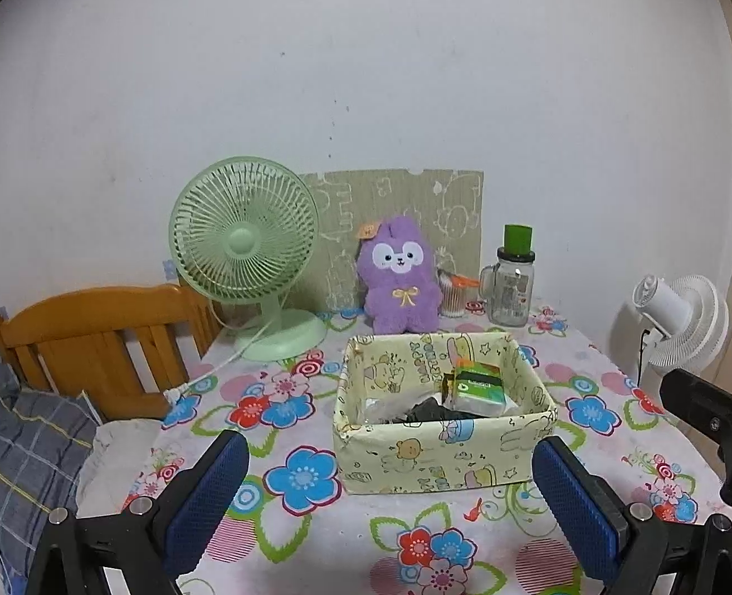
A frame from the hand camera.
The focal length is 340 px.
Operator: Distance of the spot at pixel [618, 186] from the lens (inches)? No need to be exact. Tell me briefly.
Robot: The spot at pixel [618, 186] lies at roughly 25 inches from the camera.
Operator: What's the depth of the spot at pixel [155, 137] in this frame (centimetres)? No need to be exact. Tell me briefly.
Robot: The distance from the camera to the spot at pixel [155, 137] is 56 centimetres.
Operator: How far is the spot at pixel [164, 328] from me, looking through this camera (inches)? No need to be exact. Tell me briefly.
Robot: In this image, the depth of the spot at pixel [164, 328] is roughly 27 inches.
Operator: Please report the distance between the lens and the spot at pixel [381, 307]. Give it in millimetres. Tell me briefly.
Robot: The range from the camera to the spot at pixel [381, 307] is 584 millimetres.
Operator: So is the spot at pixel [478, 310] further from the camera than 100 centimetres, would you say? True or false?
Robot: False.
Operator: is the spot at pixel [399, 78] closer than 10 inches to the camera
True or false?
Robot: False.
